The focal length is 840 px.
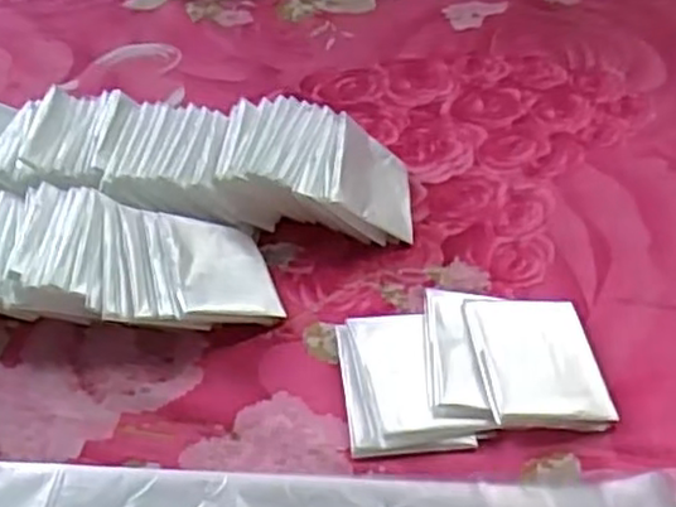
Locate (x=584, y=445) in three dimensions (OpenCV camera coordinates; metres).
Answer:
(0.123, 0.096, 0.423)

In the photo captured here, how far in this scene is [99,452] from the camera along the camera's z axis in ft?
1.41

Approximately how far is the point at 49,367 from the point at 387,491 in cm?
20.5

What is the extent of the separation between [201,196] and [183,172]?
0.02m

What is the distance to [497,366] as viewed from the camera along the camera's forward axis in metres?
0.45

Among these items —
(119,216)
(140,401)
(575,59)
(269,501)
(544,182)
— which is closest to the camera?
(269,501)

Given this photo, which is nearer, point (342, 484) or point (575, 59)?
point (342, 484)

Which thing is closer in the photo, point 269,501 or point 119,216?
point 269,501

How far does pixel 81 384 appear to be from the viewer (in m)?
0.46

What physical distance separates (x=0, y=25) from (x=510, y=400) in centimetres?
62.1

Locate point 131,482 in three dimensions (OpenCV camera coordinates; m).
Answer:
(-0.102, 0.113, 0.410)

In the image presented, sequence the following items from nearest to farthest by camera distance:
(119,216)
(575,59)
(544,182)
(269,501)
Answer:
(269,501) < (119,216) < (544,182) < (575,59)

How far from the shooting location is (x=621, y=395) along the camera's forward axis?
44.1 cm

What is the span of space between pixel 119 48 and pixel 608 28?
0.43 meters

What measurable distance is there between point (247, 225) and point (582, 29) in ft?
1.21

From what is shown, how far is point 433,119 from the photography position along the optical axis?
644mm

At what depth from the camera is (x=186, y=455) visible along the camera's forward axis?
16.71 inches

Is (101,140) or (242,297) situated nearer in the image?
(242,297)

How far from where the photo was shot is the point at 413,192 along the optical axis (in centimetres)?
57.5

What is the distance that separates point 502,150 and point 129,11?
15.83 inches

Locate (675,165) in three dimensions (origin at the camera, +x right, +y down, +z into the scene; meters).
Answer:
(0.232, -0.060, 0.586)

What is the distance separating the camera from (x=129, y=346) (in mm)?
481

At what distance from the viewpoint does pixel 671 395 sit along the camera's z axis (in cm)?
43.9
